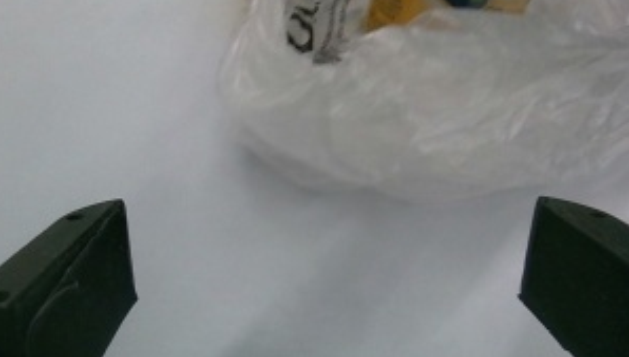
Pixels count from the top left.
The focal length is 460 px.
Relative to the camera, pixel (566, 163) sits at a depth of 0.212 metres.
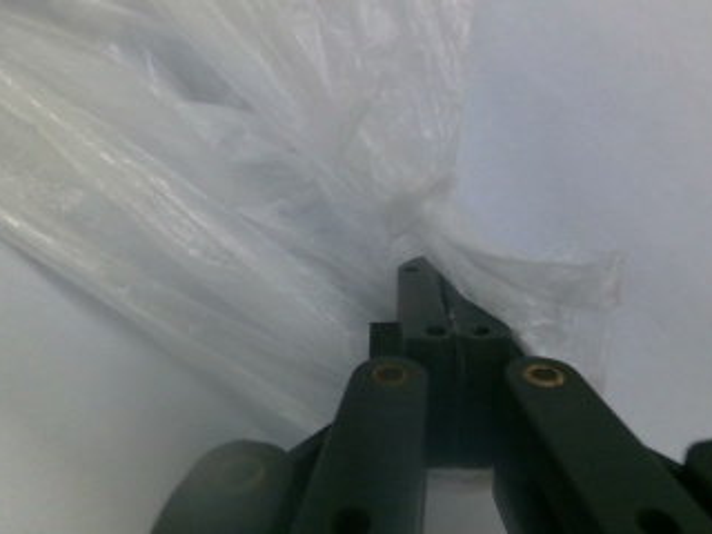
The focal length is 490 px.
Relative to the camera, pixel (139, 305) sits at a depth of 0.096 metres.
